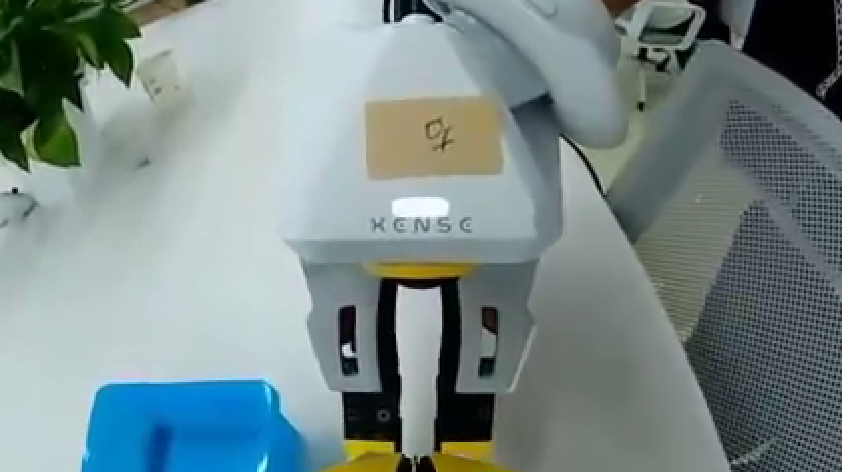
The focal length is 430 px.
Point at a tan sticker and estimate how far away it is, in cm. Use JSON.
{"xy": [437, 135], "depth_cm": 7.5}
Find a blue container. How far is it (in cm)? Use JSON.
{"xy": [191, 466], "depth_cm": 21.1}
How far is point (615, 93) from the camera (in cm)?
7.4
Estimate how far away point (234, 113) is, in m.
0.498
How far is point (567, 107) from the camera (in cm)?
7.8
